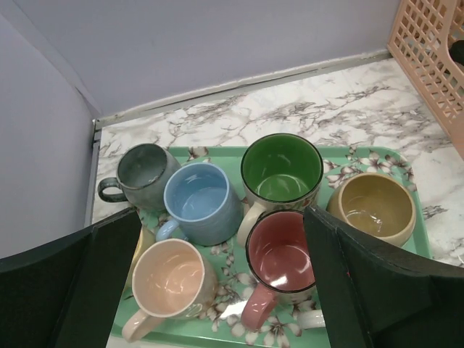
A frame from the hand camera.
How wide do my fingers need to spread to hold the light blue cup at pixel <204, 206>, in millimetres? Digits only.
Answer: 109
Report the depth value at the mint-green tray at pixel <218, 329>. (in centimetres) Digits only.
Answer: 37.0
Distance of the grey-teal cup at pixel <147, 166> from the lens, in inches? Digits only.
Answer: 17.4
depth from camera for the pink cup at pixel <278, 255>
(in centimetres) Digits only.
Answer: 39.5
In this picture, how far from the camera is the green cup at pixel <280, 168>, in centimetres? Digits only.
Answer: 43.3
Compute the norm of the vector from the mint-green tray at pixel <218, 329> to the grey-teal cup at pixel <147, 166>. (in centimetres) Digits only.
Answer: 25.5
